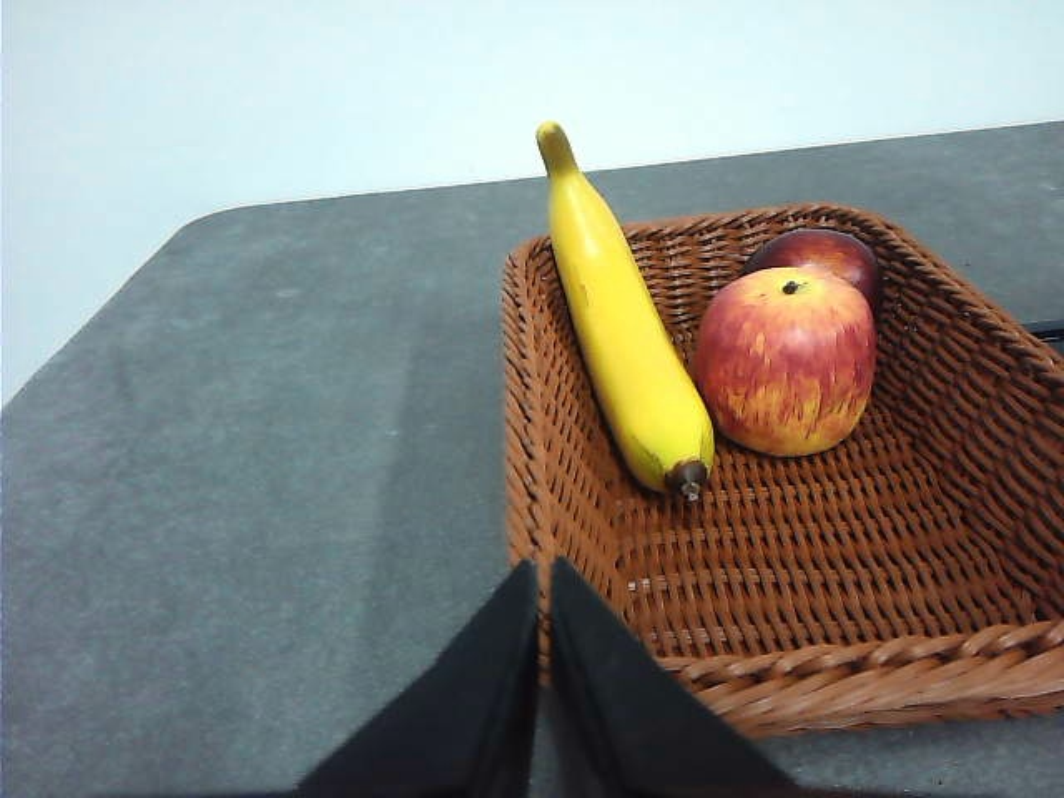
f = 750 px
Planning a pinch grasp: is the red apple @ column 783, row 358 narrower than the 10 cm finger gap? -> yes
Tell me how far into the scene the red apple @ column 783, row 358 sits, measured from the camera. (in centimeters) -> 28.0 cm
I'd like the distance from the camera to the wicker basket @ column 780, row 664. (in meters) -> 0.177 m
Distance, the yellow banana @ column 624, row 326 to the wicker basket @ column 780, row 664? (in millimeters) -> 177 mm
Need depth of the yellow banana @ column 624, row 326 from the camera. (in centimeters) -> 32.6 cm
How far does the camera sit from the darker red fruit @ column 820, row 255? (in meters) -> 0.331 m
